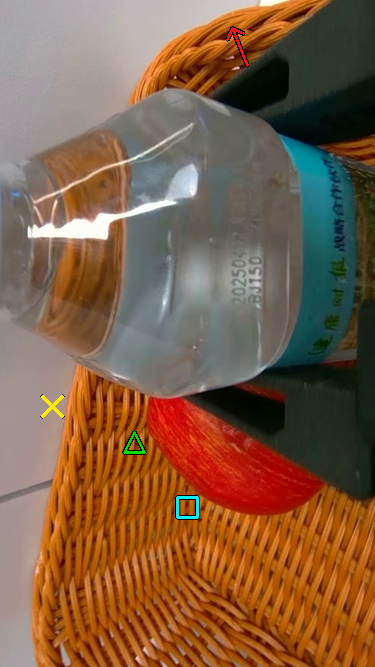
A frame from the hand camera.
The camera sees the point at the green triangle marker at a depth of 218 millimetres.
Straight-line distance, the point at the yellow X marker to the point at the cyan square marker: 106 millimetres.
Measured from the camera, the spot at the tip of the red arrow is 148 millimetres away.
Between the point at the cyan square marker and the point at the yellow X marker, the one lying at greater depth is the point at the cyan square marker.
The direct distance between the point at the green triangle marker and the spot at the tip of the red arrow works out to 188 millimetres.
